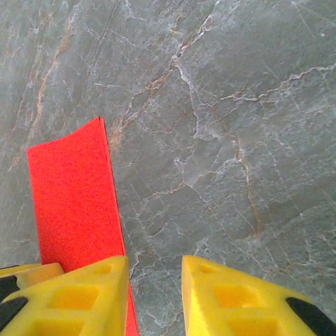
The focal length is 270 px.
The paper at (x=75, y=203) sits 129 mm from the gripper's fingertips.
